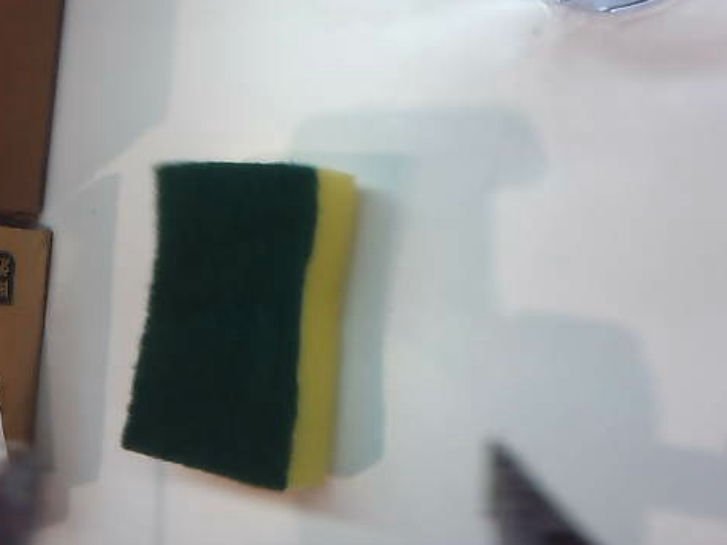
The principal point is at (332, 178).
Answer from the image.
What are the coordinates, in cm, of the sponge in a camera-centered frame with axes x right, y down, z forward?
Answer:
(-3.2, 7.2, 22.9)
